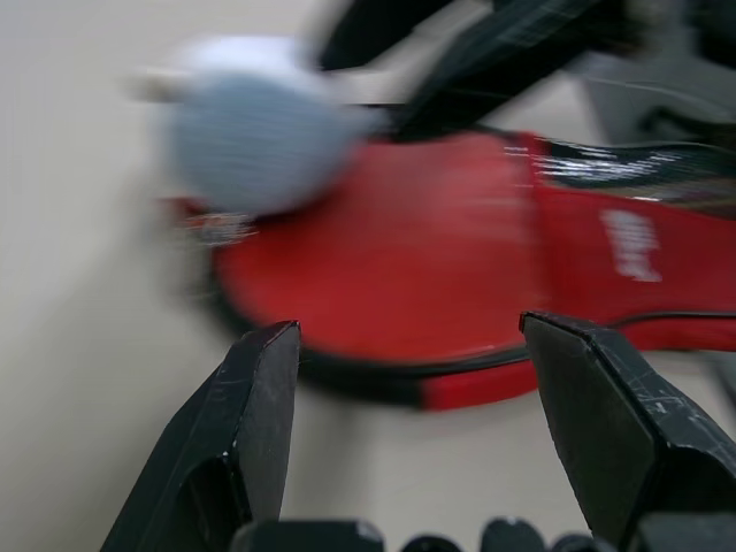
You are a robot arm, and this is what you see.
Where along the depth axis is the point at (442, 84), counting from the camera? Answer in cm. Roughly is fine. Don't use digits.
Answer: Twelve centimetres
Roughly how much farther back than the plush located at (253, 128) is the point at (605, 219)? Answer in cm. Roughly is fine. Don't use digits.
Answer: Five centimetres
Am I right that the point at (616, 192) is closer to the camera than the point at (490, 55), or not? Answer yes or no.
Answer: No
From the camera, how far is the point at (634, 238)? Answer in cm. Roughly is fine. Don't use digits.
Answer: Twenty centimetres
